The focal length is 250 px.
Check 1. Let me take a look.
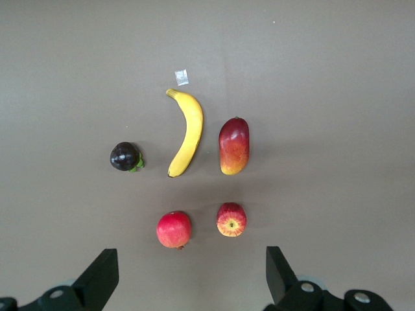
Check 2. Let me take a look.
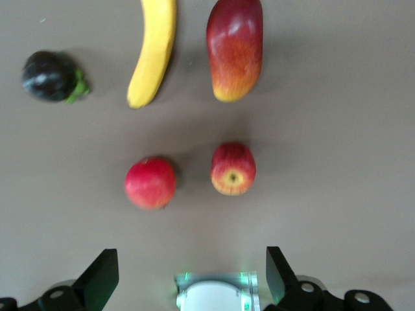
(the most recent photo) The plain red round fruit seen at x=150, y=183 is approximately 8 centimeters in width.
